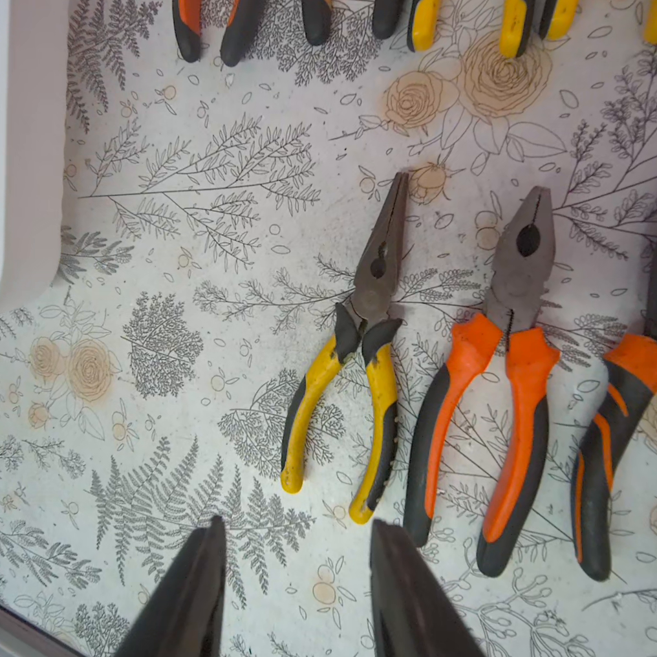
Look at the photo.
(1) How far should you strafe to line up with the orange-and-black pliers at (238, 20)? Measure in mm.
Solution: 31 mm to the left
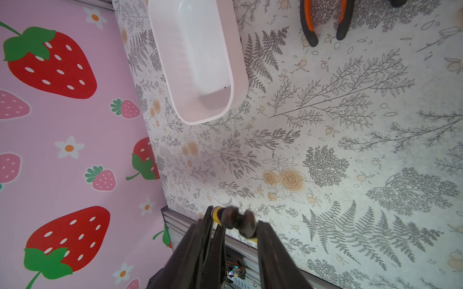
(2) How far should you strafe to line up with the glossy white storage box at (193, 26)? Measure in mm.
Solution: 75 mm to the left
